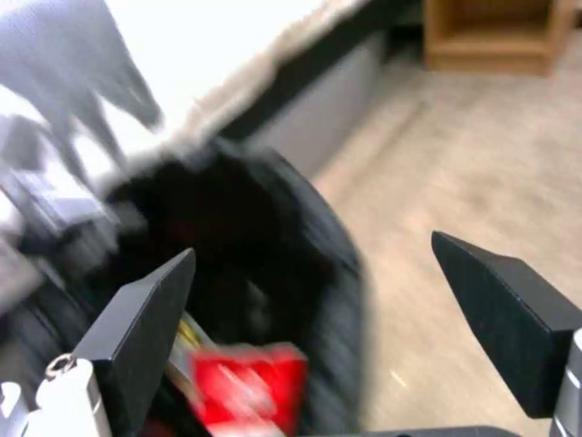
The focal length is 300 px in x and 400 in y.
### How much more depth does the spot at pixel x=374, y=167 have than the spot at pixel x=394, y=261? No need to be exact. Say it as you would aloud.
twenty-three centimetres

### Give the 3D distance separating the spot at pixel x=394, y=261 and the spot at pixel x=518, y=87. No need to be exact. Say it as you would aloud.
sixty-nine centimetres

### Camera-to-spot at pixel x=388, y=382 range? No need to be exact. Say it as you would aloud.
forty-nine centimetres

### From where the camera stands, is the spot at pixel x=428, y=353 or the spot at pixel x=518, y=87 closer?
the spot at pixel x=428, y=353

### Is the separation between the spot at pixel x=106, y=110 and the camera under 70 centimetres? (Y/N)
Y

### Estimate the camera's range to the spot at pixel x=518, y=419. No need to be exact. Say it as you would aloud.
forty-one centimetres

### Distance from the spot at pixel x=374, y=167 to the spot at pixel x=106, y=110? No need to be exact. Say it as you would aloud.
sixty-seven centimetres

